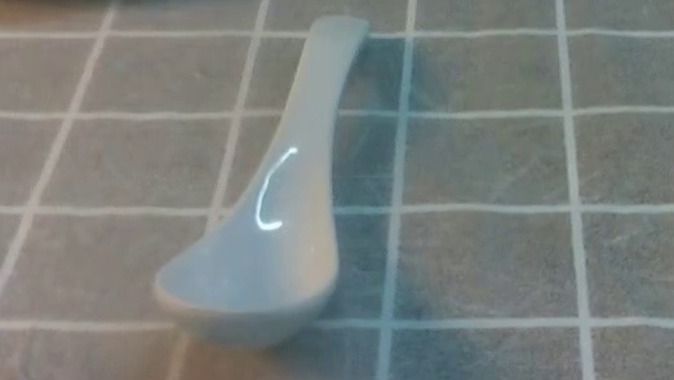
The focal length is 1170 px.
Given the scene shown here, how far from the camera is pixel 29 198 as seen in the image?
13.11 inches

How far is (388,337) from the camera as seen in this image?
28.5 centimetres

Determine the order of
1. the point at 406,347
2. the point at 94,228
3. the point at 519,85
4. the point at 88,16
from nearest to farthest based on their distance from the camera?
the point at 406,347 → the point at 94,228 → the point at 519,85 → the point at 88,16

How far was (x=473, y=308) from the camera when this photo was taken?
0.944 feet

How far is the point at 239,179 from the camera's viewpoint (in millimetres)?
330

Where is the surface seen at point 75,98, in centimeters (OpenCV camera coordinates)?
(-7.6, -2.7, 36.2)

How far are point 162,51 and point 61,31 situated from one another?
36 millimetres

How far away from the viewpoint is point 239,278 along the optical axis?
0.277 meters

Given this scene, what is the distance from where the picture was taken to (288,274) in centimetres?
27.9

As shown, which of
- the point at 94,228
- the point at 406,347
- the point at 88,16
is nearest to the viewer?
the point at 406,347

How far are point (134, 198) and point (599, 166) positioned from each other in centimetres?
12.7

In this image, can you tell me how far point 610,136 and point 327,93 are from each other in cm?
8.1

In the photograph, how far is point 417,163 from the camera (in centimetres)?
32.7

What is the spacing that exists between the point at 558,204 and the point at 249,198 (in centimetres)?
8.1

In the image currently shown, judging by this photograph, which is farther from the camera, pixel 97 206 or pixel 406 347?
pixel 97 206

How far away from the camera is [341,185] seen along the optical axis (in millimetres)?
324

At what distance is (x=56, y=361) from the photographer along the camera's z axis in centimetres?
29.1

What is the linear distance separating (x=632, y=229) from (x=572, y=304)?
30 millimetres

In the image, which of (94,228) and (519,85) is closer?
(94,228)

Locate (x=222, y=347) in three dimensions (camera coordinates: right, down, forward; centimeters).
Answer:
(-2.7, 3.7, 28.9)

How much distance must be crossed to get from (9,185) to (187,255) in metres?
0.075

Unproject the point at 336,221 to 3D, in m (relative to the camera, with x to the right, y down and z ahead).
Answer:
(0.000, 0.008, 0.314)

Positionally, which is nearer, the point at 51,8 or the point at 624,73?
the point at 624,73
